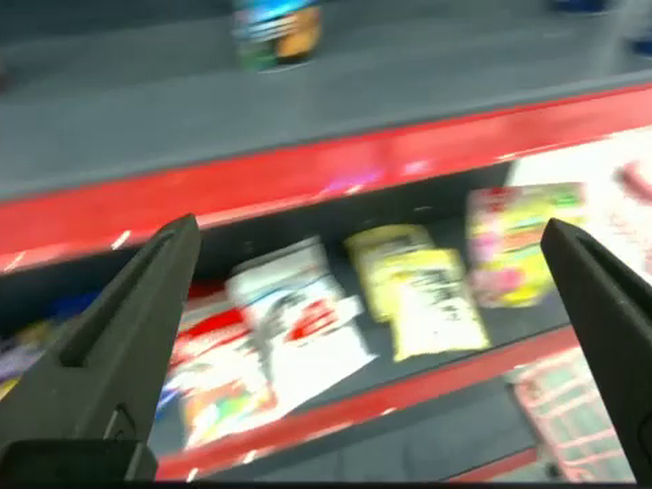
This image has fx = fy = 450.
The additional distance from the camera to the spot at pixel [583, 461], beyond the spot at pixel [173, 171], is 624 mm.
As the crow flies, the spot at pixel [583, 461] to the spot at pixel [294, 189] is 969 mm.
From where the picture was taken, the spot at pixel [457, 169] is about 336 mm away.
Looking through the camera, the spot at pixel [10, 158] is about 311 mm away.
